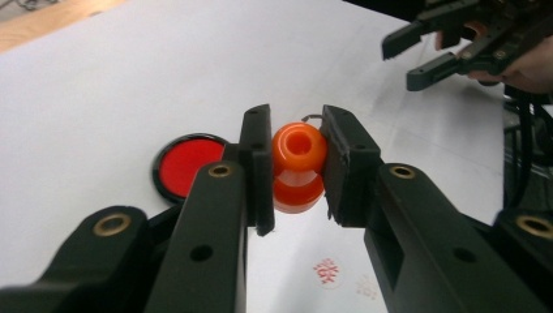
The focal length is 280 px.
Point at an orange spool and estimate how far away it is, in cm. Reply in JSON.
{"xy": [298, 140], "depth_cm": 10.5}
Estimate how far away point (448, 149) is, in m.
0.277
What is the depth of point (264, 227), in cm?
8.7
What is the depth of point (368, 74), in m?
0.339
